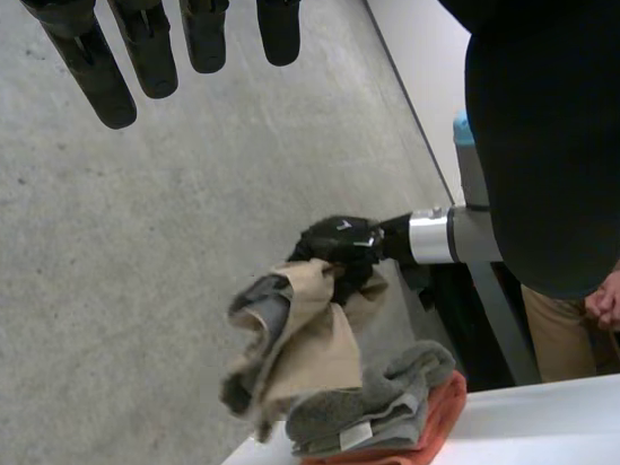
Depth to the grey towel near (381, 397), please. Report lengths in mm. About 570 mm from the camera.
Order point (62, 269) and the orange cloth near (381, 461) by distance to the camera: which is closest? The orange cloth near (381, 461) is closer to the camera.
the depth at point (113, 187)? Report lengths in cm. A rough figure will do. The camera is 84 cm from point (113, 187).
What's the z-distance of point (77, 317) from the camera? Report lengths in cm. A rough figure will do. Approximately 70 cm.
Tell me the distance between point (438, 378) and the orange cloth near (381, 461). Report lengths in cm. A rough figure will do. I get 13 cm.
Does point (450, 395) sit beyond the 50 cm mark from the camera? Yes
